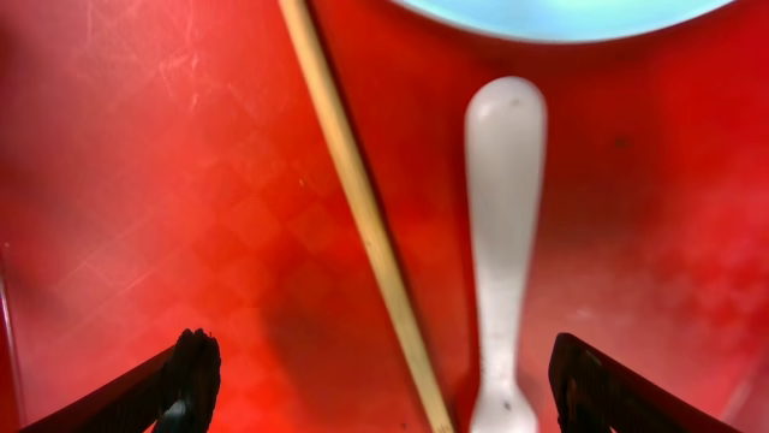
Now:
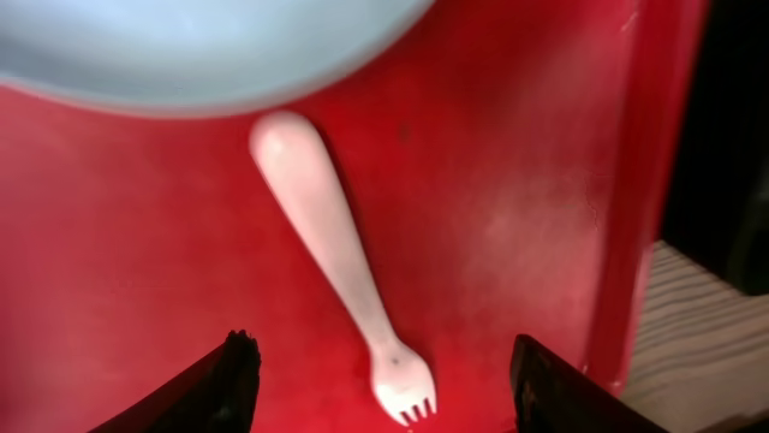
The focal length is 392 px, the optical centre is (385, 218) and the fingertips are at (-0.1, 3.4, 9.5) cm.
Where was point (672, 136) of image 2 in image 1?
out of view
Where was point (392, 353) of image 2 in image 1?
[506, 395]
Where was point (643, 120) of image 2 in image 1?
out of view
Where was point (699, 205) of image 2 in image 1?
out of view
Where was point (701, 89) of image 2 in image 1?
out of view
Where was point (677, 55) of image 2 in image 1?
out of view
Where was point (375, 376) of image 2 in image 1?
[474, 413]
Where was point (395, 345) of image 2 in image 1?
[511, 389]
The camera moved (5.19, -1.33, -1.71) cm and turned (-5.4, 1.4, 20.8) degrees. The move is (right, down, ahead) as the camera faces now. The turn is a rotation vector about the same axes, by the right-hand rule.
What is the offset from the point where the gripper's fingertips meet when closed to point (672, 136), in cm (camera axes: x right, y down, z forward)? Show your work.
In image 1: out of view, so can't triangulate
Estimated depth ≈ 15.9 cm
Right of the camera ≈ 11.8 cm
Down from the camera ≈ -3.4 cm
From the fingertips = (right, down, depth) - fingertips = (11.8, -3.4, 15.9) - (-0.1, 3.4, 9.5) = (11.9, -6.8, 6.4) cm
Between the fingers? no
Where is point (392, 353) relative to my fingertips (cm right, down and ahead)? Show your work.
In image 1: (506, 395)
Lens distortion: small
With the camera's turn undone = (506, 395) rotated by (5.4, -1.4, -20.8) degrees = (538, 302)
Shift in x = 538 - 392 = 146 px
Pixels from centre = 538 - 385 = 153 px
Depth = (focal length * move right - pixels from centre * move ahead) / shift = (392 * 5.19 - 153 * (-1.71)) / 146 = (2034.48 - (-261.63)) / 146 = 2296.11 / 146 = 15.7 cm
Right of the camera = (x - centre x) * depth / focal length = (392 - 385) * 15.7 / 392 = 0.3 cm
Down from the camera = (y - centre y) * depth / focal length = (353 - 218) * 15.7 / 392 = 5.4 cm
From the fingertips = (right, down, depth) - fingertips = (0.3, 5.4, 15.7) - (-0.1, 3.4, 9.5) = (0.4, 2.0, 6.2) cm
Between the fingers? no
